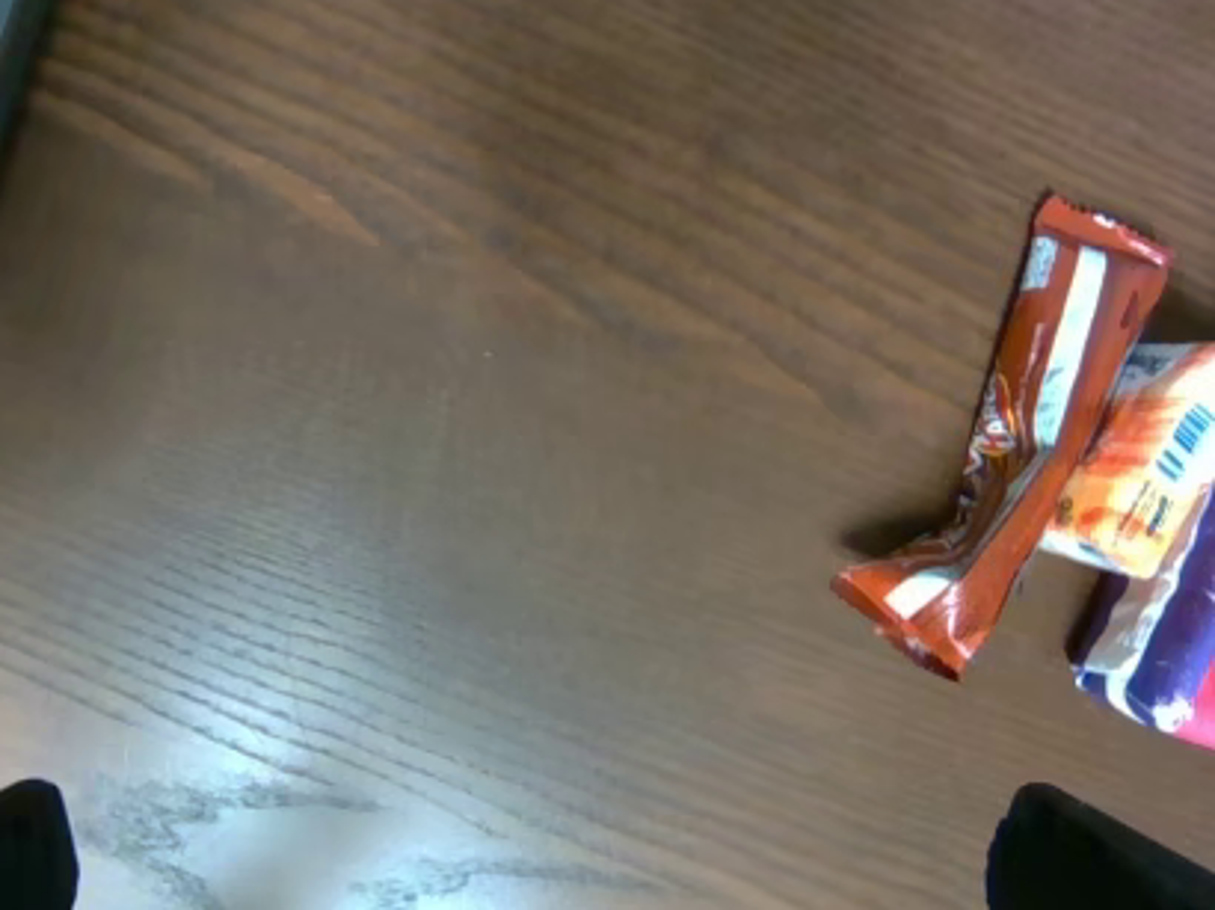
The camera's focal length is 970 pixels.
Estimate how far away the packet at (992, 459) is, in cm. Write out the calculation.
Actual span ≈ 16.9 cm
Edges: (893, 642), (1120, 226)
Span in pixels = √((1120 - 893)² + (642 - 226)²) = 474 px
Depth = focal length × actual span / span in pixels = 970 × 16.9 / 474 = 34.6 cm
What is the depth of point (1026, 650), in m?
0.356
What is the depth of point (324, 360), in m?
0.329
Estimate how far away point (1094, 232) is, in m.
0.336
